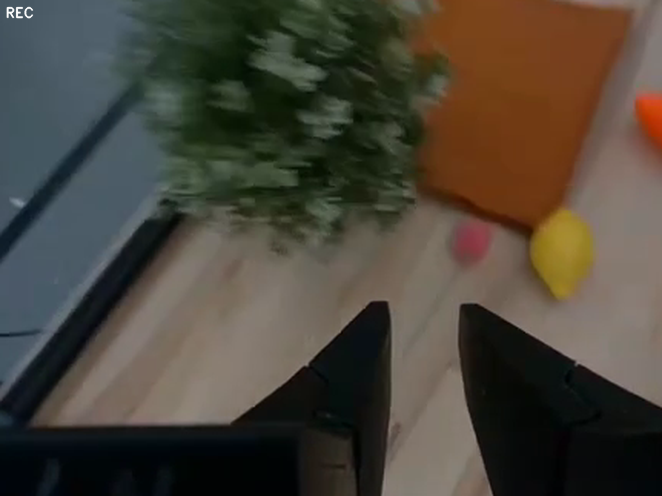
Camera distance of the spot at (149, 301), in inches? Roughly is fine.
17
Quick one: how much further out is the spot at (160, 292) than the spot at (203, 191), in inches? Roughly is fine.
6
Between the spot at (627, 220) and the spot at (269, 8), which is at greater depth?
spot at (627, 220)
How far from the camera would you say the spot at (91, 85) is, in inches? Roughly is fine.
69
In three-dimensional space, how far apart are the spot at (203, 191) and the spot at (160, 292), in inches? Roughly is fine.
7
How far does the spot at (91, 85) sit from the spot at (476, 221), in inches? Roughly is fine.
69
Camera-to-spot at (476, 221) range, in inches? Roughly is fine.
14
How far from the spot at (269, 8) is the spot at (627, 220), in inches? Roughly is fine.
12
